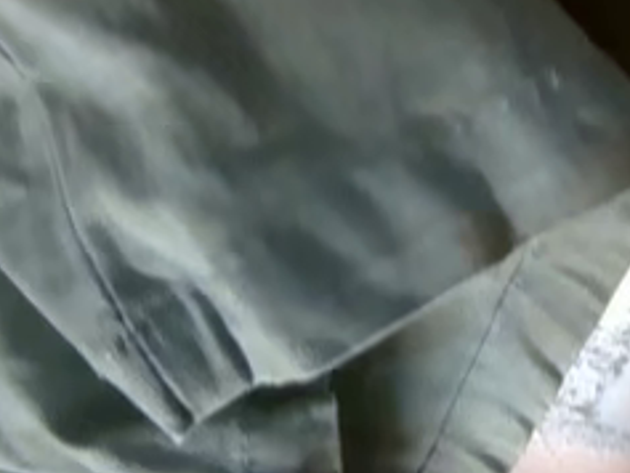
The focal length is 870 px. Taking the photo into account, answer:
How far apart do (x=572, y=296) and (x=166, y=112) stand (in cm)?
7.7

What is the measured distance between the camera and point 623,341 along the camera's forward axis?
0.523 ft

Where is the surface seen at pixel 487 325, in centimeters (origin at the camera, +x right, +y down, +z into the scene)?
(3.2, 1.6, 15.6)

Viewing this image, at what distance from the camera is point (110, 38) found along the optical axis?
0.399ft

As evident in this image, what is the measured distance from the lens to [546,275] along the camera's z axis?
148 millimetres

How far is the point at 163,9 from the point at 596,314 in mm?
89

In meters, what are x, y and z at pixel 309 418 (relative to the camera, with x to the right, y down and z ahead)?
(-0.001, 0.031, 0.146)

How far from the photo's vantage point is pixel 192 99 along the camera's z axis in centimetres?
12.0

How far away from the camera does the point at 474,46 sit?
10.6 cm

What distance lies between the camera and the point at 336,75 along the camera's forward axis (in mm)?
114

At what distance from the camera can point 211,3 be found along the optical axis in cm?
11.7

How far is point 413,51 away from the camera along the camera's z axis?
110 millimetres

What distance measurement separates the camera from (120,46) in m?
0.121

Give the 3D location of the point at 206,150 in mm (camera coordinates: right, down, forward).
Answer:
(-15, -12, 121)

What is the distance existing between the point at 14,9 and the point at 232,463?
0.262 ft
